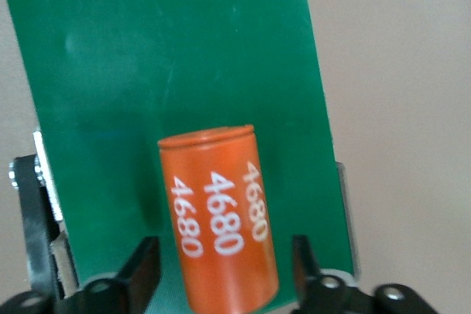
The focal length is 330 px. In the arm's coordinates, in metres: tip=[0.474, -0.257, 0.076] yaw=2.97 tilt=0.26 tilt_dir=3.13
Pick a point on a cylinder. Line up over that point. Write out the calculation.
Cylinder: at (220, 219)
Where the gripper would land: (226, 250)
Gap right in the picture: about -0.007 m
Gap up in the picture: about 0.024 m
Picture right, in the arm's axes = (cos(yaw), sin(yaw)) = (cos(2.97), sin(2.97)) = (-0.985, 0.171)
Picture up, in the arm's axes = (-sin(yaw), cos(yaw)) = (-0.171, -0.985)
Move = gap right * picture right + gap up * picture up = -0.007 * (-0.985, 0.171) + 0.024 * (-0.171, -0.985) = (0.003, -0.025) m
Goal = tip + move = (0.474, -0.257) + (0.003, -0.025) = (0.477, -0.282) m
Length of the move = sqrt(0.003^2 + (-0.025)^2) = 0.025 m
Lined up before moving (within 0.02 m)? 0.025 >= 0.02, so no
